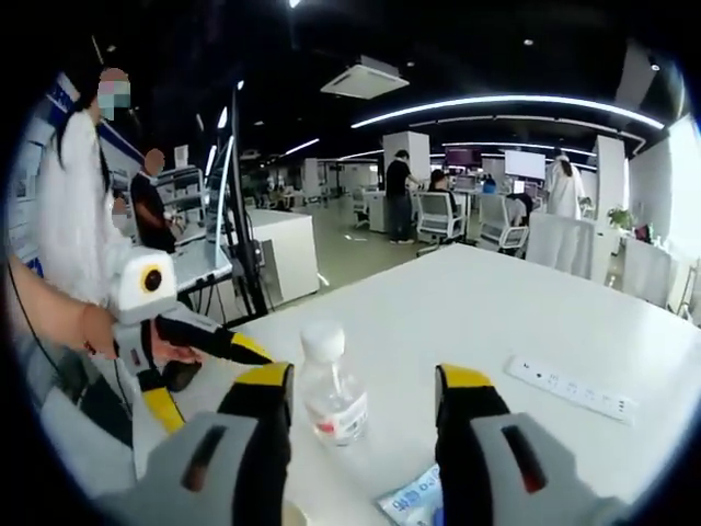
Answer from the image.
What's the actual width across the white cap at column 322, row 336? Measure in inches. 1.2
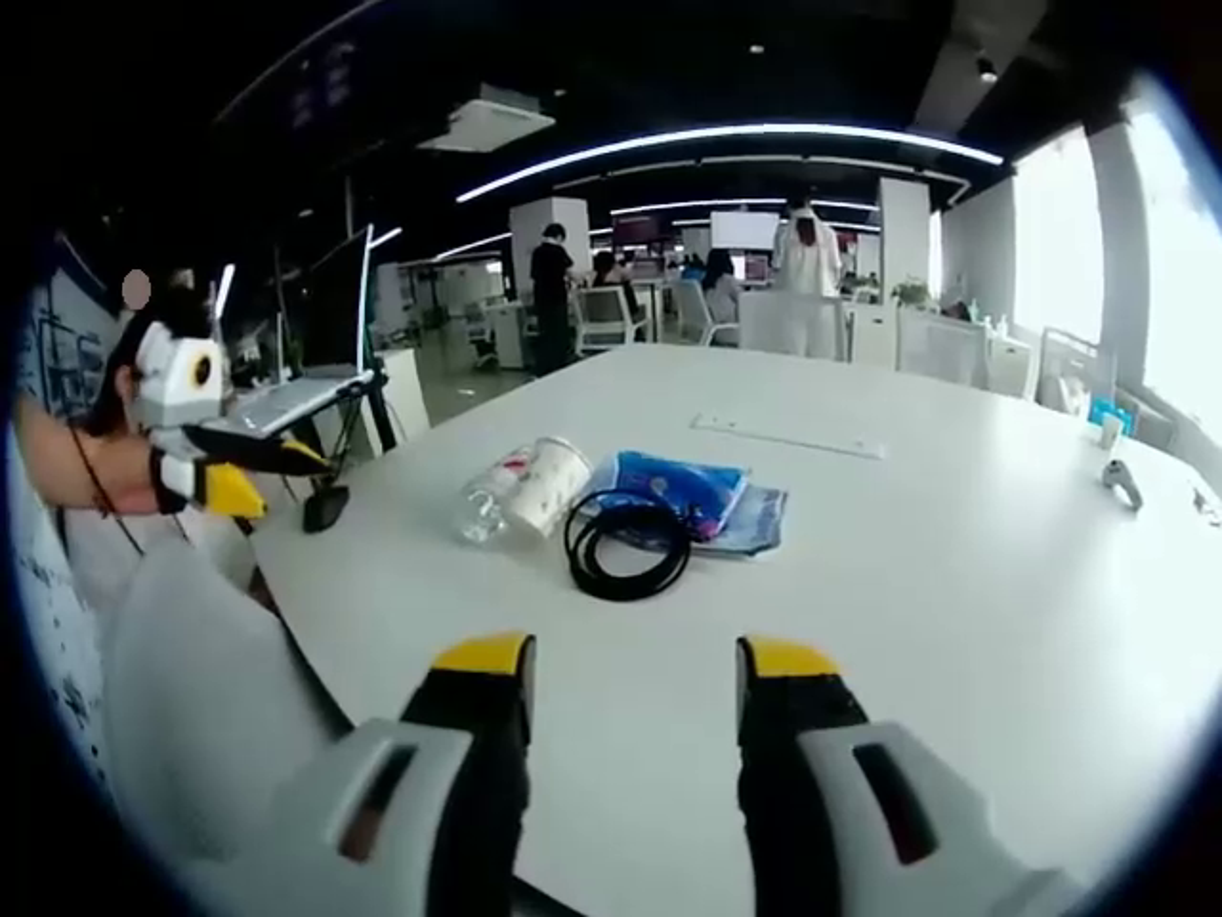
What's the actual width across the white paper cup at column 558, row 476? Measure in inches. 2.0
